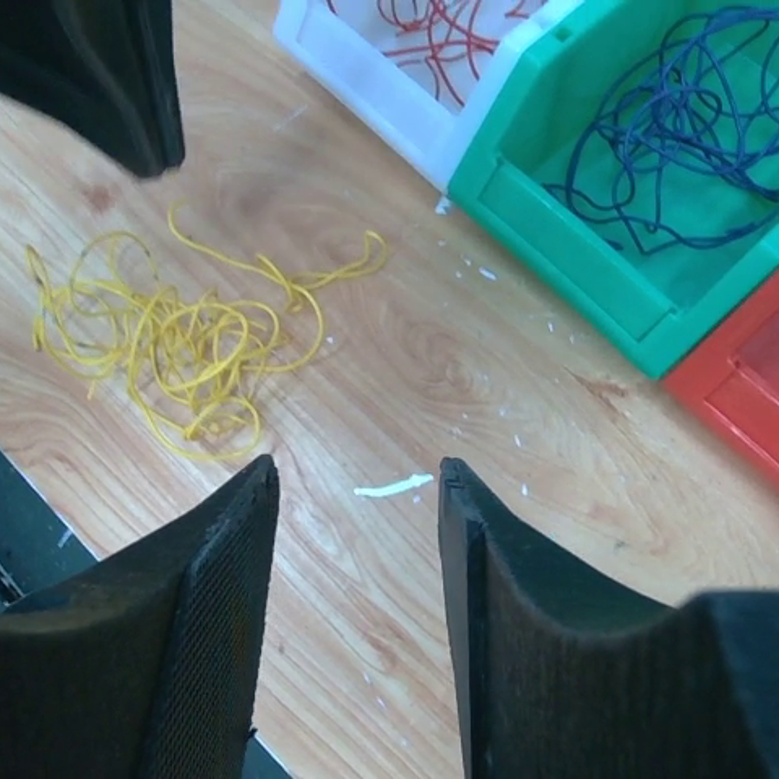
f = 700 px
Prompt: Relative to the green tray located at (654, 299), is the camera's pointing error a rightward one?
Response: No

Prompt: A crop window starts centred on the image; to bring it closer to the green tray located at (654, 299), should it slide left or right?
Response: Right

